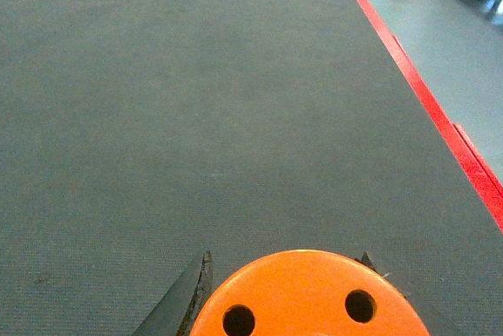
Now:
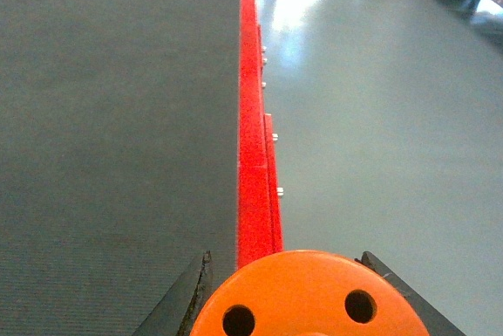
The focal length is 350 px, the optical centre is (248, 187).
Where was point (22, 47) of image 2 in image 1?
[203, 58]
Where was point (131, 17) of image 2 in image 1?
[276, 27]
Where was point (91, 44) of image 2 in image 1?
[262, 55]
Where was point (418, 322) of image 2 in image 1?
on the gripper
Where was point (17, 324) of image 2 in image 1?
hidden
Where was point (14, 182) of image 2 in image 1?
[290, 190]
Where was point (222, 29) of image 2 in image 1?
[365, 39]
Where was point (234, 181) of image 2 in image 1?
[475, 188]
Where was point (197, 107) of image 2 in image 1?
[395, 117]
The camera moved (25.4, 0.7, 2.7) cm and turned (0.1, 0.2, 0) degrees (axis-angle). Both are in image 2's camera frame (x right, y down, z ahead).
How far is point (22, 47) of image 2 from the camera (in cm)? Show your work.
Match in image 1: (203, 58)
Lens distortion: small
Without the rotation = (203, 58) rotated by (-0.1, -0.2, 0) degrees = (202, 59)
Shift in x = 202 - 22 = 180 px
Pixels from centre = 202 - 248 = -46 px
Depth = (focal length · move right - pixels from centre · move ahead) / shift = (350 · 25.4 - (-46) · 2.7) / 180 = (8890 - (-124.2)) / 180 = 9014.2 / 180 = 50.1 cm
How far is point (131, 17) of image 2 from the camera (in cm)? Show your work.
Match in image 1: (276, 27)
Lens distortion: small
Without the rotation = (276, 27) rotated by (-0.1, -0.2, 0) degrees = (275, 28)
Shift in x = 275 - 131 = 144 px
Pixels from centre = 275 - 248 = 27 px
Depth = (focal length · move right - pixels from centre · move ahead) / shift = (350 · 25.4 - 27 · 2.7) / 144 = (8890 - 72.9) / 144 = 8817.1 / 144 = 61.2 cm
